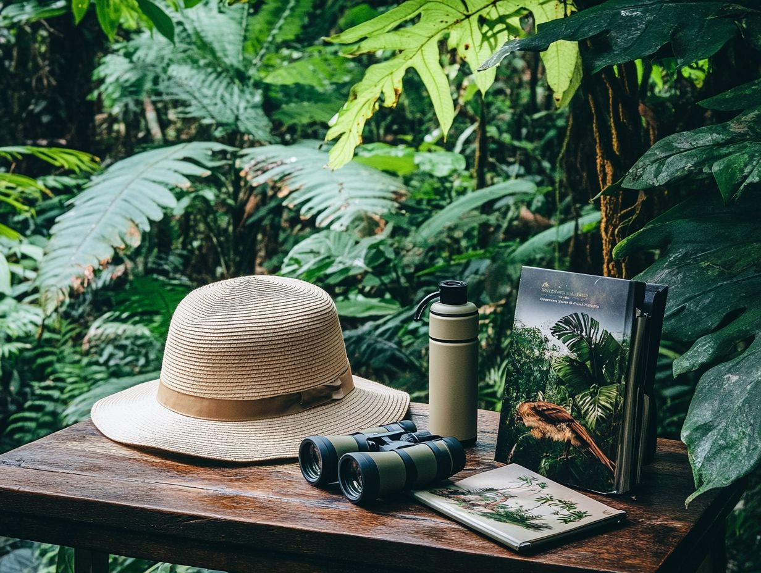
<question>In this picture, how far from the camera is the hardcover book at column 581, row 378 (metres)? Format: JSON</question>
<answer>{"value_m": 1.107}</answer>
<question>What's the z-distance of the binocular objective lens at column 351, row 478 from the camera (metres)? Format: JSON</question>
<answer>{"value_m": 1.097}</answer>
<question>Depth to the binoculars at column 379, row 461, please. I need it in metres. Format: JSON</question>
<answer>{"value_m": 1.071}</answer>
